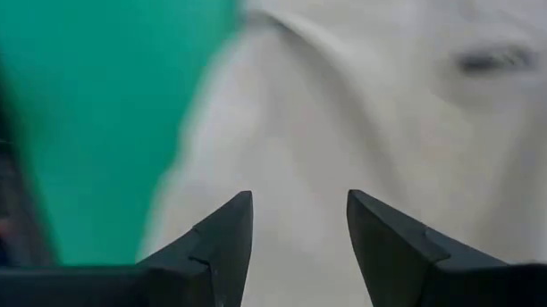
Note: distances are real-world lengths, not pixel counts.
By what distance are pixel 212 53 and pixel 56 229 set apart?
18.5 centimetres

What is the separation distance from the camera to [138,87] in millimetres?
240

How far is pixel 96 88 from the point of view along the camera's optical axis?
0.235 metres

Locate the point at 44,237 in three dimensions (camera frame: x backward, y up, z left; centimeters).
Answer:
(-21.5, -6.2, 16.9)

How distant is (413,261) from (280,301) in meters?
0.196

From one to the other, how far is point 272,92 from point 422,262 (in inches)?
8.34

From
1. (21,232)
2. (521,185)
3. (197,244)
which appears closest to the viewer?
(197,244)

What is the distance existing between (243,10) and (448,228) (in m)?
0.279

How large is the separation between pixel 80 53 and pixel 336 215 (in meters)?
0.250

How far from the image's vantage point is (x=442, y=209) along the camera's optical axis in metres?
0.273

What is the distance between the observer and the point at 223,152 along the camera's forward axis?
0.245 m

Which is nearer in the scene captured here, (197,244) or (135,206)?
(197,244)

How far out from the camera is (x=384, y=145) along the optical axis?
0.873 ft

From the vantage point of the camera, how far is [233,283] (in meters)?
0.073

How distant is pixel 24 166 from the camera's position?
0.717ft

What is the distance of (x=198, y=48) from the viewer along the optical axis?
252mm

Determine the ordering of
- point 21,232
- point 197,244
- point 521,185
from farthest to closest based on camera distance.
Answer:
point 521,185, point 21,232, point 197,244

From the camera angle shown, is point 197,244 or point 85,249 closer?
point 197,244

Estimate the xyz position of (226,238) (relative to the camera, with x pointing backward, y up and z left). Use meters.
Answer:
(-0.067, -0.020, 0.011)

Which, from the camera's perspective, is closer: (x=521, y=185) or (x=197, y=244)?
(x=197, y=244)

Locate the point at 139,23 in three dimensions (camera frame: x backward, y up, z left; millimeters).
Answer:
(-246, 109, 112)

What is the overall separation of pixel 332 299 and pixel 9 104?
299 mm

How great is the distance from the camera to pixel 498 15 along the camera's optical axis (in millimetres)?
313
